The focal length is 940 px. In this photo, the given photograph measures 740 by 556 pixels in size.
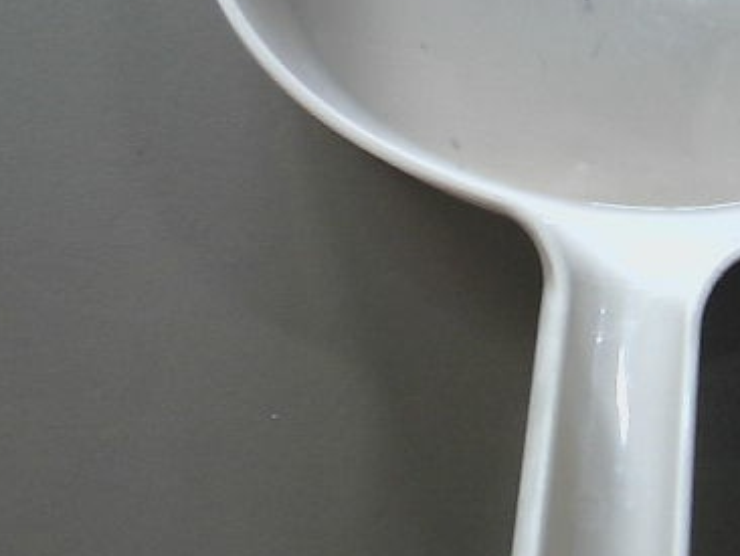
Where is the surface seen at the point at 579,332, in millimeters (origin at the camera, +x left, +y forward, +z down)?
(-40, 179, 11)

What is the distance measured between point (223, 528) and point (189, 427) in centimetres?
2.7

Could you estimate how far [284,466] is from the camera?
0.24 meters

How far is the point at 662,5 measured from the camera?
24.3 centimetres

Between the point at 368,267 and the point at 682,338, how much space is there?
0.288ft

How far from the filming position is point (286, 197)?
0.801 feet

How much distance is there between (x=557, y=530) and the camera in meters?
0.17

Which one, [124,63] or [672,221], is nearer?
[672,221]

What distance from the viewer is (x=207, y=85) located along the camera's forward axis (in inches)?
9.69

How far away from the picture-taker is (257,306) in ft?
0.80

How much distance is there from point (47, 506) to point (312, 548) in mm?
66

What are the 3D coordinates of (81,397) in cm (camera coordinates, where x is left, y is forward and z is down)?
(7.2, 24.1, 3.0)

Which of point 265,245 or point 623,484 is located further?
point 265,245

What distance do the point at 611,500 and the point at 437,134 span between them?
0.11m

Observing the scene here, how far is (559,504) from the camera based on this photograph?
0.17 m

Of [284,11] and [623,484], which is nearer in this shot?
[623,484]

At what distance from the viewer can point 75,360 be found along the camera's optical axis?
241mm

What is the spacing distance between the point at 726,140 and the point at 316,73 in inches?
4.24

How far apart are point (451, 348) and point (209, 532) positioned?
2.99 inches

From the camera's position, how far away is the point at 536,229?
18.9 centimetres

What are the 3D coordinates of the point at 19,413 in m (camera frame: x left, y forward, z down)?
(0.087, 0.241, 0.034)
